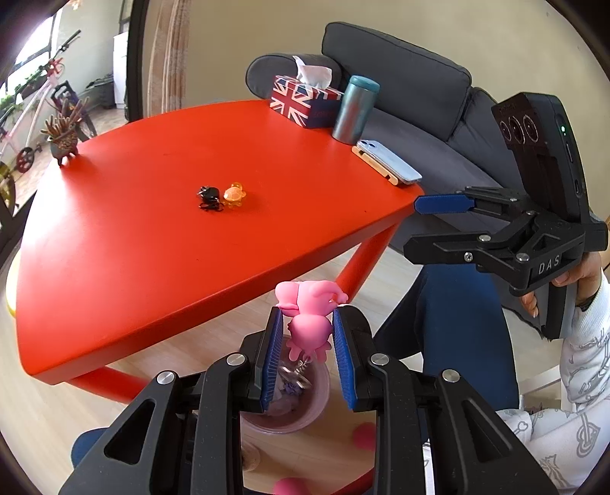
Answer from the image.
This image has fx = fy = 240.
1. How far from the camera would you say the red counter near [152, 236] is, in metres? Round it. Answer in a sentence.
The z-distance from the camera to the red counter near [152, 236] is 0.23 m.
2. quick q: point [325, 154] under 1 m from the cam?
Yes.
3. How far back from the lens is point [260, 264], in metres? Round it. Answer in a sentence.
Point [260, 264] appears at a camera distance of 0.24 m.
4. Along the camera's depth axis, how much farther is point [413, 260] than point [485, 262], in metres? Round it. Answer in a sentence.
The camera's distance to point [413, 260] is greater than its distance to point [485, 262] by 0.03 m.
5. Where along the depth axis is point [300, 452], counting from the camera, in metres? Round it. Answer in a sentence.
Point [300, 452] has a depth from the camera of 0.47 m.
